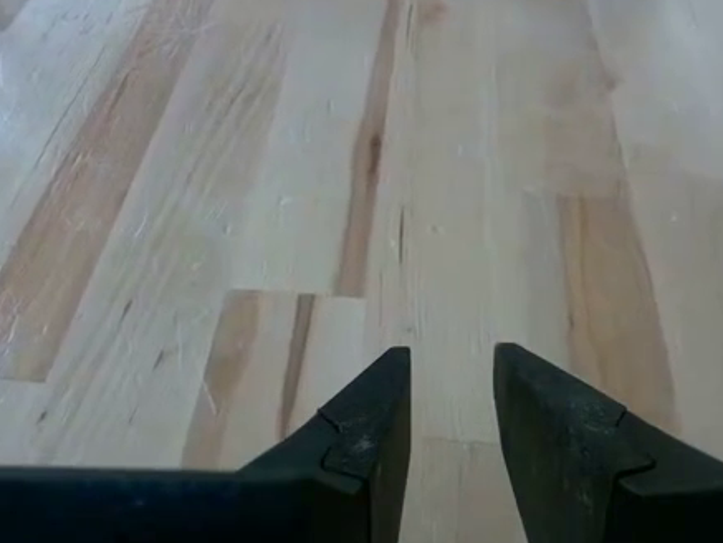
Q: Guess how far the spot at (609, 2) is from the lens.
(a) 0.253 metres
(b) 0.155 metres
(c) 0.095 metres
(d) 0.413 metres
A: a
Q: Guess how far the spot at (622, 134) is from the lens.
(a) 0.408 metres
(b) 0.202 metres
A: b
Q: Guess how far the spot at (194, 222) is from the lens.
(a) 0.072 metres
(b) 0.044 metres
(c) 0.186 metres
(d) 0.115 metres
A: c
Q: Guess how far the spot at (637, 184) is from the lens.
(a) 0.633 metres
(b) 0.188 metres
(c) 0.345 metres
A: b
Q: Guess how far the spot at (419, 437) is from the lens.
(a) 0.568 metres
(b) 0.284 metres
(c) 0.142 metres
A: c
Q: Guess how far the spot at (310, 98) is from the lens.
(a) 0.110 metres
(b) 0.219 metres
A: b
